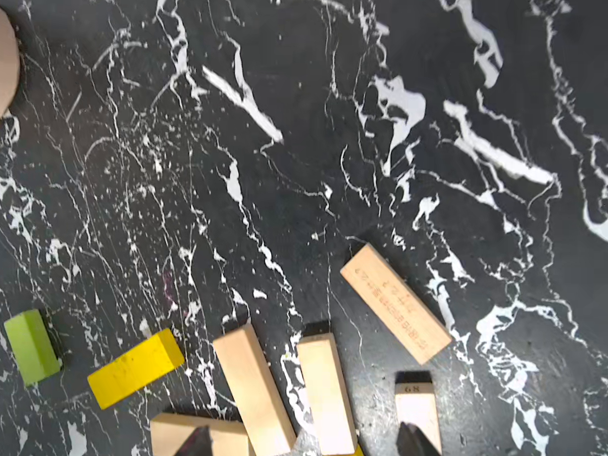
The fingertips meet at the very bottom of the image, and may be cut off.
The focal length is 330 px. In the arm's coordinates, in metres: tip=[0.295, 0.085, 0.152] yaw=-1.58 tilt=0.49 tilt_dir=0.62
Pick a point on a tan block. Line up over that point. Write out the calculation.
Tan block: pixel (370, 276)
Going straight down, the gripper lands at: (371, 316)
Error right in the picture ≈ 0.001 m
Error up in the picture ≈ 0.028 m
Picture right, in the arm's axes = (cos(yaw), sin(yaw)) = (cos(-1.58), sin(-1.58)) = (-0.009, -1.000)
Picture up, in the arm's axes = (-sin(yaw), cos(yaw)) = (1.000, -0.009)
Move = error right × picture right + error up × picture up = 0.001 × (-0.009, -1.000) + 0.028 × (1.000, -0.009) = (0.028, -0.001) m
Target = tip + move = (0.295, 0.085) + (0.028, -0.001) = (0.323, 0.084) m
Distance to move = √(0.028² + (-0.001)²) = 0.028 m
Lined up already (within 0.02 m)? 0.028 ≥ 0.02, so no
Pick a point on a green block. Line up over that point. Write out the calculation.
Green block: pixel (31, 346)
Going straight down, the gripper lands at: (371, 316)
Error right in the picture ≈ -0.307 m
Error up in the picture ≈ -0.049 m
Picture right, in the arm's axes = (cos(yaw), sin(yaw)) = (cos(-1.58), sin(-1.58)) = (-0.009, -1.000)
Picture up, in the arm's axes = (-sin(yaw), cos(yaw)) = (1.000, -0.009)
Move = error right × picture right + error up × picture up = -0.307 × (-0.009, -1.000) + (-0.049) × (1.000, -0.009) = (-0.046, 0.307) m
Target = tip + move = (0.295, 0.085) + (-0.046, 0.307) = (0.249, 0.392) m
Distance to move = √((-0.046)² + 0.307²) = 0.310 m
Lined up already (within 0.02 m)? 0.310 ≥ 0.02, so no
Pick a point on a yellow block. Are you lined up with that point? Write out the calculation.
Yellow block: pixel (154, 357)
Going straight down, the gripper lands at: (371, 316)
Error right in the picture ≈ -0.169 m
Error up in the picture ≈ -0.042 m
Picture right, in the arm's axes = (cos(yaw), sin(yaw)) = (cos(-1.58), sin(-1.58)) = (-0.009, -1.000)
Picture up, in the arm's axes = (-sin(yaw), cos(yaw)) = (1.000, -0.009)
Move = error right × picture right + error up × picture up = -0.169 × (-0.009, -1.000) + (-0.042) × (1.000, -0.009) = (-0.040, 0.169) m
Target = tip + move = (0.295, 0.085) + (-0.040, 0.169) = (0.255, 0.254) m
Distance to move = √((-0.040)² + 0.169²) = 0.174 m
Lined up (within 0.02 m)? 0.174 ≥ 0.02, so no
